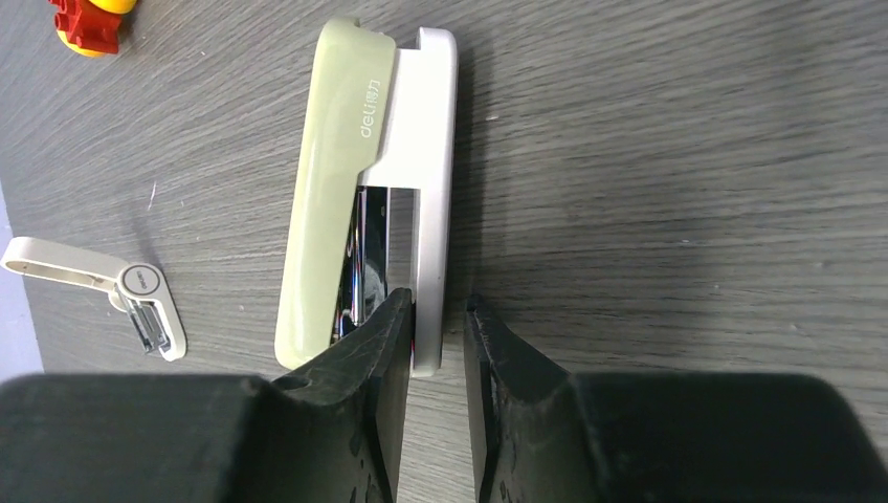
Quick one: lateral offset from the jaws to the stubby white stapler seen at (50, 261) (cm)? The sideways correction needed to align the end effector with the stubby white stapler seen at (50, 261) is 22.9 cm to the left.
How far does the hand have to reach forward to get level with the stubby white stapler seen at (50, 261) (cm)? Projected onto the approach axis, the distance from the fingertips to the stubby white stapler seen at (50, 261) comes to 8.0 cm.
